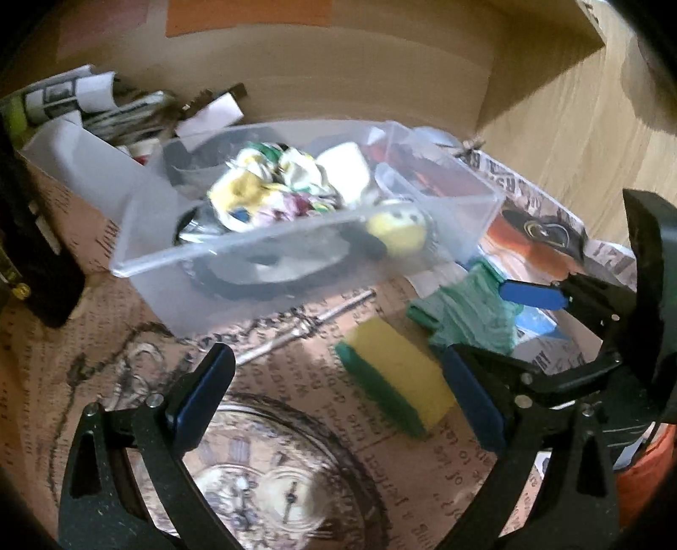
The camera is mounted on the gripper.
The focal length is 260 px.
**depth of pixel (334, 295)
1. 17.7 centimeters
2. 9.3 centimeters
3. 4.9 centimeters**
1. 17.7 centimeters

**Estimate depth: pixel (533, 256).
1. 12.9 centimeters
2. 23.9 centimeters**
2. 23.9 centimeters

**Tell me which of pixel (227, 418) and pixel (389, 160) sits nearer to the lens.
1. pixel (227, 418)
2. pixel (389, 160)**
1. pixel (227, 418)

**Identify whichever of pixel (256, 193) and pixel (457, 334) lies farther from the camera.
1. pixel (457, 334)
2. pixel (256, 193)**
1. pixel (457, 334)

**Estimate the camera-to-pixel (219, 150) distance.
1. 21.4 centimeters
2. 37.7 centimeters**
1. 21.4 centimeters

